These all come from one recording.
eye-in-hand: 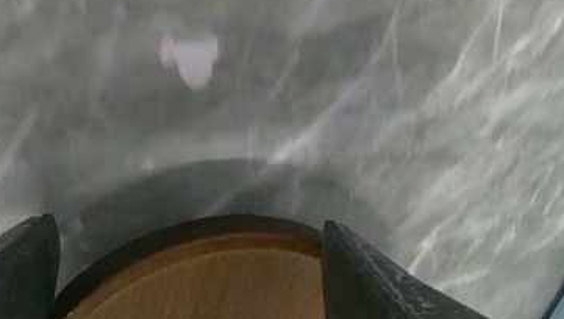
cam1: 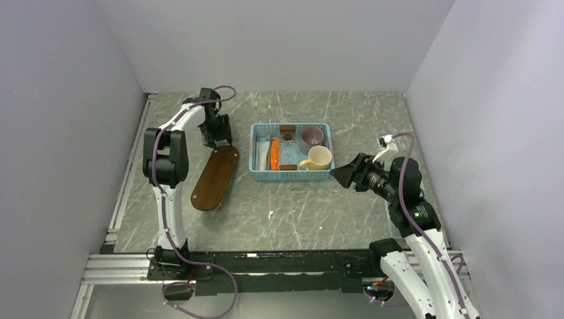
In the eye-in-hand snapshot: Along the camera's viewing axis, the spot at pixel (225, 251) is 15.1 cm out.
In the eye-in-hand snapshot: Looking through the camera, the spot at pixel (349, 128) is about 15.7 cm away.
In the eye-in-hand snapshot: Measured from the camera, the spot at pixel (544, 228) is 19.8 cm away.
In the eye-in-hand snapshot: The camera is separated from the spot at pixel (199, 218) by 16.1 cm.
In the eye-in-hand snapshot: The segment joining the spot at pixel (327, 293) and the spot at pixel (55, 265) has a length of 5.8 cm.
